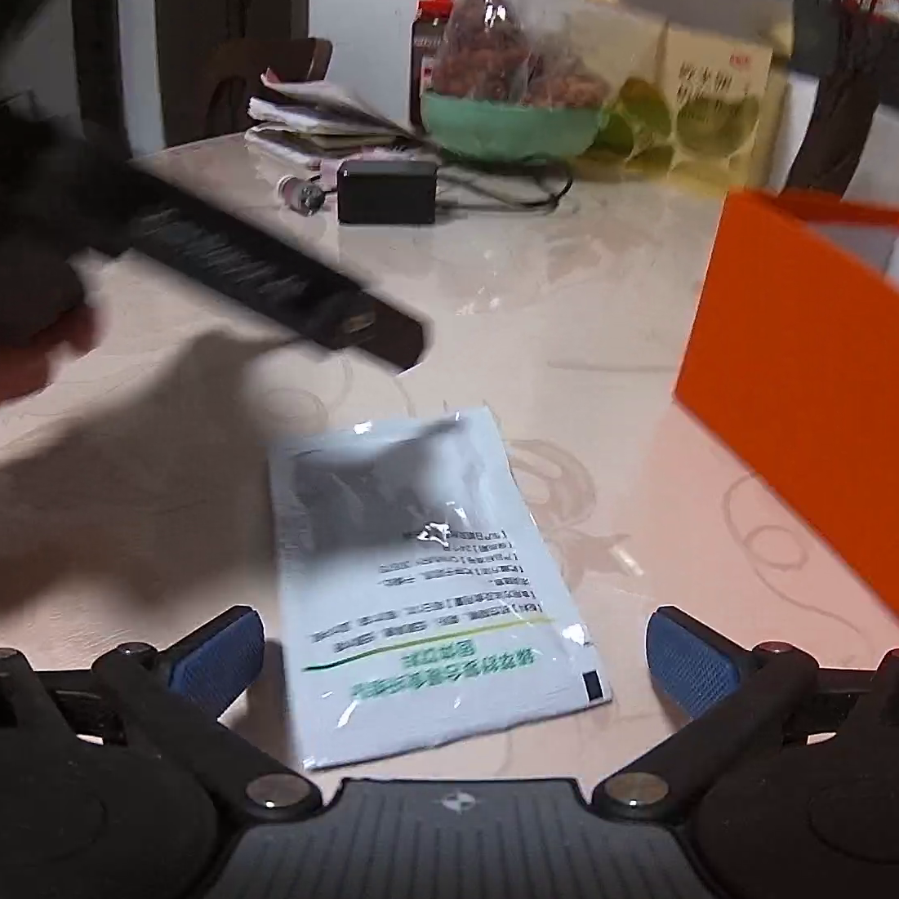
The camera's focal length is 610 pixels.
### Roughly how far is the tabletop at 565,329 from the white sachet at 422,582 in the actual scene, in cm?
Roughly 16.9 cm in a straight line.

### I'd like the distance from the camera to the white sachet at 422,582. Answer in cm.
I'd estimate 17.9 cm.

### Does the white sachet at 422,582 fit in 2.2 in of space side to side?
No.

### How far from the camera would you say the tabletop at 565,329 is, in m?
Maybe 0.297 m.

